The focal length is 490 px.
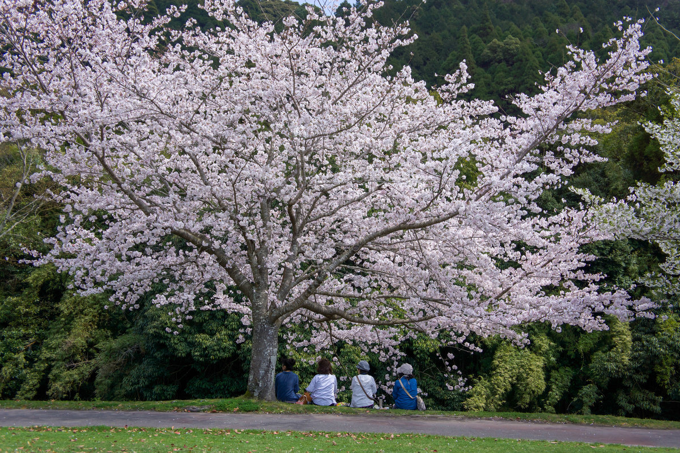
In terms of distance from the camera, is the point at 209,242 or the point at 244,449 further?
the point at 209,242

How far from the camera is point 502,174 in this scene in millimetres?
6746

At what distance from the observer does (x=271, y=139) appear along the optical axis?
8.63 meters

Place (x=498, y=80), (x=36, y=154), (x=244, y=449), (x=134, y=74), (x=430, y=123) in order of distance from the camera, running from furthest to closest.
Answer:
1. (x=498, y=80)
2. (x=36, y=154)
3. (x=430, y=123)
4. (x=134, y=74)
5. (x=244, y=449)

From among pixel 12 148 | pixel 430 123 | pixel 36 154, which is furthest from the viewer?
pixel 12 148

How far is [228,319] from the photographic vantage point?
44.7ft

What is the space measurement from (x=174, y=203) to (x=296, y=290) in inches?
123

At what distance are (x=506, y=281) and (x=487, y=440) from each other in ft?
8.03

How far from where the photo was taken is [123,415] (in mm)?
7625

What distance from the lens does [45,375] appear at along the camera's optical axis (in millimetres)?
16406

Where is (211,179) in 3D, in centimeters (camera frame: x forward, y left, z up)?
(791, 205, 76)

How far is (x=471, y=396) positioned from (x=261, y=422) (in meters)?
8.59

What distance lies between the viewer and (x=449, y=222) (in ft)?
23.8

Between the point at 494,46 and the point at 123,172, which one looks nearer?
the point at 123,172

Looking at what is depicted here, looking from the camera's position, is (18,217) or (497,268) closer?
(497,268)

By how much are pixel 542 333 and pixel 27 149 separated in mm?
16042

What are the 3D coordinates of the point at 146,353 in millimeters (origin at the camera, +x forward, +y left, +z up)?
(15094, 5902, -3862)

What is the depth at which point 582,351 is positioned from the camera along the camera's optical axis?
49.3 feet

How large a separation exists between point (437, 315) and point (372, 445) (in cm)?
255

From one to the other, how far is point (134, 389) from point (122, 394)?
48 cm

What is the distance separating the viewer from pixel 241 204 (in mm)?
7785

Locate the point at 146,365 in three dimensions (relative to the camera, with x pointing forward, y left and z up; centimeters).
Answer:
(1470, 575, -413)

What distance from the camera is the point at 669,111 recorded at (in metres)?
14.7
